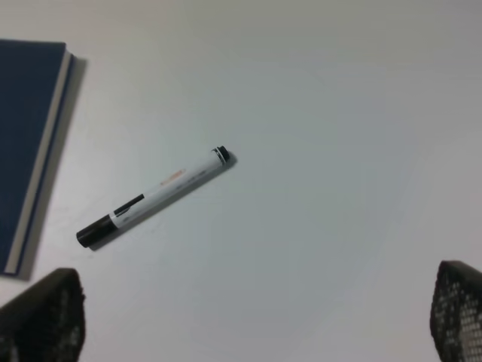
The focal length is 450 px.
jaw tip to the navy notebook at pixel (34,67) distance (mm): 372
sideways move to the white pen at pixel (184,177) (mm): left 50
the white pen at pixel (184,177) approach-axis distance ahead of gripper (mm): 256
